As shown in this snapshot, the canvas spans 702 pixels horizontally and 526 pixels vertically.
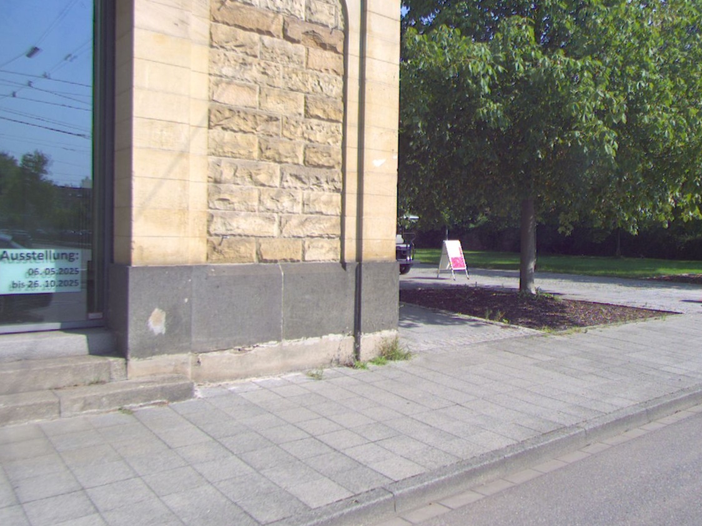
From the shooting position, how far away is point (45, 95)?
8956mm

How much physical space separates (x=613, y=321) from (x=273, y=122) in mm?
6480

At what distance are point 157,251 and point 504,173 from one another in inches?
257

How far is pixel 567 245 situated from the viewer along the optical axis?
43121 millimetres

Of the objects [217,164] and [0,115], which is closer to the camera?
[217,164]

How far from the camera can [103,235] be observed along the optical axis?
5.75 m

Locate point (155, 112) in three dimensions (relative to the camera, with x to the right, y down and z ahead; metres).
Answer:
(-1.62, -1.21, 5.28)

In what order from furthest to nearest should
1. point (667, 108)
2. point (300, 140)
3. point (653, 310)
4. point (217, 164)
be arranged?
1. point (653, 310)
2. point (667, 108)
3. point (300, 140)
4. point (217, 164)

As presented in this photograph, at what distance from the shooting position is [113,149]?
5.59 meters

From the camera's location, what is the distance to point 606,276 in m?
20.5

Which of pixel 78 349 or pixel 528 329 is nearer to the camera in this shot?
pixel 78 349

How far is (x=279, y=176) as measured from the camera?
611 cm

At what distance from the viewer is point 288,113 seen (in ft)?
20.0

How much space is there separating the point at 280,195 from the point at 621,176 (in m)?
6.30

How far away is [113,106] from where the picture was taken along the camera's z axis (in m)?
5.60

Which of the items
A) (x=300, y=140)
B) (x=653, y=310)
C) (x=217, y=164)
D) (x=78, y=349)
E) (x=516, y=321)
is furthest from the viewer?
(x=653, y=310)

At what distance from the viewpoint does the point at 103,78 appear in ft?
18.3

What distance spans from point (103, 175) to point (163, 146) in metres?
0.78

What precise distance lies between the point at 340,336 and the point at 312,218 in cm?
123

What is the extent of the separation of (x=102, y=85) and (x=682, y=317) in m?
9.49

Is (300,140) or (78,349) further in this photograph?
(300,140)

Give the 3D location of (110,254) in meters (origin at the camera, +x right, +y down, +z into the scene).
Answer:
(-2.11, -0.08, 5.66)

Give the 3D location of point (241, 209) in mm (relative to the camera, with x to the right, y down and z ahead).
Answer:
(-1021, -487, 5900)
